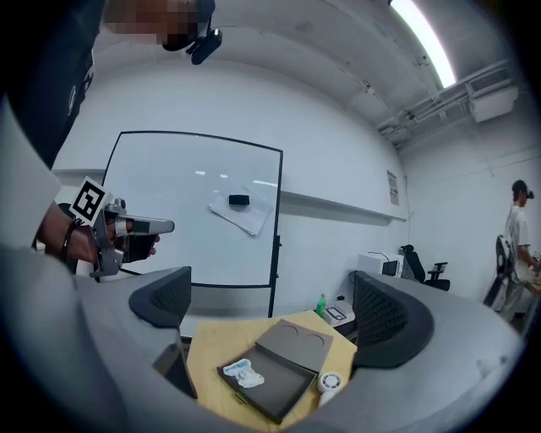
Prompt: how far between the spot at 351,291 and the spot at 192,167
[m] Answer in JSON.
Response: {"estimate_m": 2.139}

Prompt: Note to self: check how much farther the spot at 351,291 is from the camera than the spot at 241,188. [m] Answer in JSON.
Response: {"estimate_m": 0.640}

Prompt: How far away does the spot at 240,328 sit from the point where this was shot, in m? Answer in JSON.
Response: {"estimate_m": 0.464}

